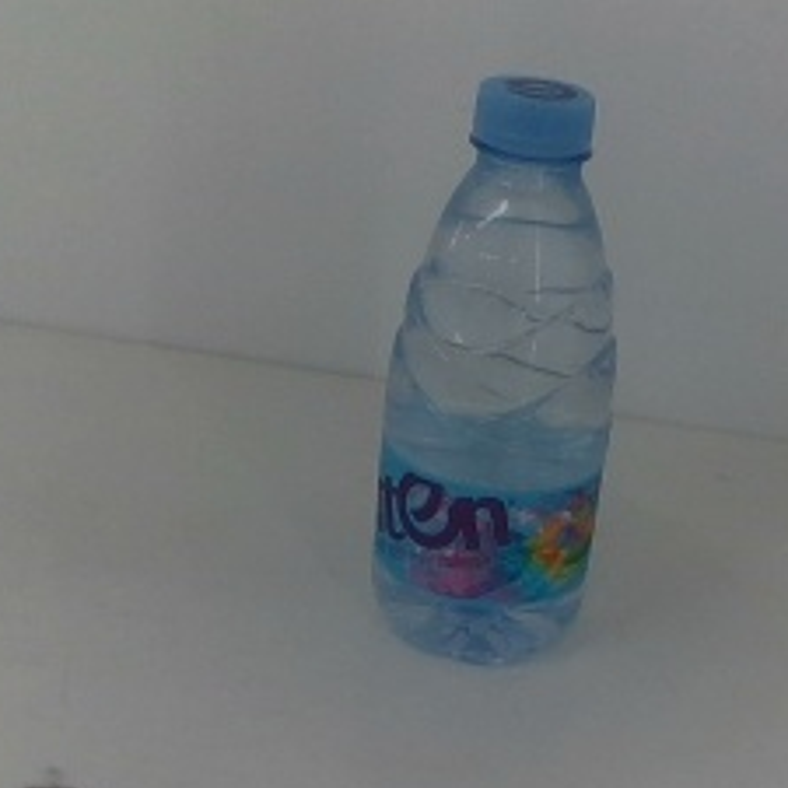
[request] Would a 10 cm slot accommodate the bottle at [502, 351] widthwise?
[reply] yes
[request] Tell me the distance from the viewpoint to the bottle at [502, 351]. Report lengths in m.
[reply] 0.422
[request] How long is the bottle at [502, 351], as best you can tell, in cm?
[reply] 16.7
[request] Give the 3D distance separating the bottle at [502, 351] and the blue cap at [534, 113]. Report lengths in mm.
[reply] 63
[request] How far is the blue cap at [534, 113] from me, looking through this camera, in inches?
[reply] 15.7
